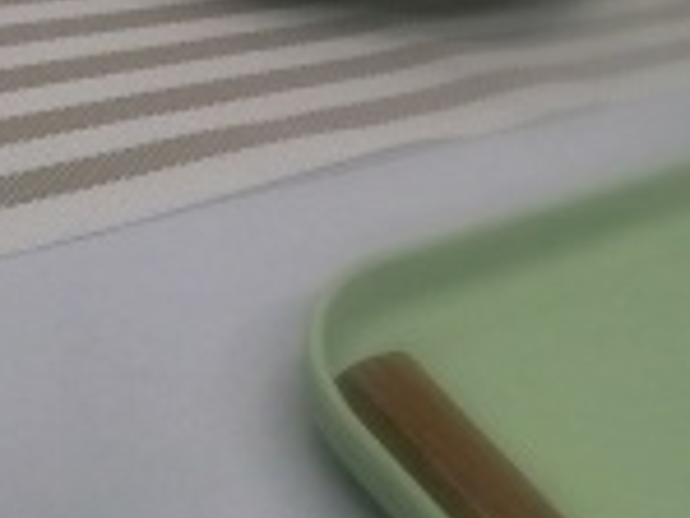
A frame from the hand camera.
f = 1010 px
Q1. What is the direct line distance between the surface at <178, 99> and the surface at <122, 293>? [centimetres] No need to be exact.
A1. 8 cm

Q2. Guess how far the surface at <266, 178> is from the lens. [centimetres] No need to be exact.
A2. 24 cm

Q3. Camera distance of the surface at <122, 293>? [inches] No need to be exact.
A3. 8 in

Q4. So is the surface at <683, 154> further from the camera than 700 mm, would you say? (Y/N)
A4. N

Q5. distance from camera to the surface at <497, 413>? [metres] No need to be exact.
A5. 0.19 m

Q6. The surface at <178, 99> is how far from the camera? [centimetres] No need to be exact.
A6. 26 cm

